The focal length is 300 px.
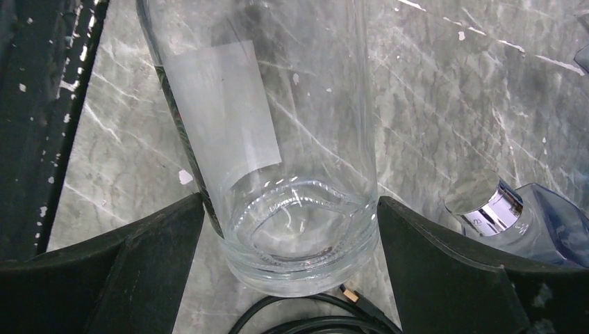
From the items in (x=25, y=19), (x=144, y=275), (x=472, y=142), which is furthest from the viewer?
(x=472, y=142)

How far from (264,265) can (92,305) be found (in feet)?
0.254

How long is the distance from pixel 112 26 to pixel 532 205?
28.1cm

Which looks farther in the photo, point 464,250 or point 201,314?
point 201,314

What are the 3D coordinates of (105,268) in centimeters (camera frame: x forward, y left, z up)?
(7.5, 4.9, -2.6)

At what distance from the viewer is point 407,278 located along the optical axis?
0.341ft

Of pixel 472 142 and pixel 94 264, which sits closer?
pixel 94 264

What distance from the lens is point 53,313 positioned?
0.061m

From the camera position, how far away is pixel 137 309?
89 mm

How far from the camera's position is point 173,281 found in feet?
0.375

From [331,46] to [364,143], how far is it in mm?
73

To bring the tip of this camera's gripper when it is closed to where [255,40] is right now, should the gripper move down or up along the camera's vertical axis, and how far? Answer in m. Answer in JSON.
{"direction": "up", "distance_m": 0.100}

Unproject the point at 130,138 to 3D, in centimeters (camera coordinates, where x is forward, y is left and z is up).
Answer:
(20.1, 11.4, 1.8)

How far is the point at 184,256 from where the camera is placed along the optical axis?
0.124 meters

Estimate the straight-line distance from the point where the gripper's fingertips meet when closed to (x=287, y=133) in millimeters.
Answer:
66

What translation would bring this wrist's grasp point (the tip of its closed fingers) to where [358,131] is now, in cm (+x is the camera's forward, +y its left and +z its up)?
(7.0, -4.8, 4.4)

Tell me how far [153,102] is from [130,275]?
0.147 m

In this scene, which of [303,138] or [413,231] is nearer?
[413,231]

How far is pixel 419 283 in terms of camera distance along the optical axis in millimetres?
93

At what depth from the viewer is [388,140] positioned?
0.237m

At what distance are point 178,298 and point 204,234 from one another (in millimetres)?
95

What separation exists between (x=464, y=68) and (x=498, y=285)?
9.42 inches

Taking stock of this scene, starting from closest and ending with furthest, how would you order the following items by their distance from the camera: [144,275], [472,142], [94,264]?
[94,264] < [144,275] < [472,142]

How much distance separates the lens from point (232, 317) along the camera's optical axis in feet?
0.721

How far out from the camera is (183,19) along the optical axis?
0.186 m

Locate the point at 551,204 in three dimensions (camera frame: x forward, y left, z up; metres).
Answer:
(0.174, -0.147, -0.023)

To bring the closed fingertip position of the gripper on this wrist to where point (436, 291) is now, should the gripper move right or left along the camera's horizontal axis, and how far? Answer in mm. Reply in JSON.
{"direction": "right", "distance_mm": 43}
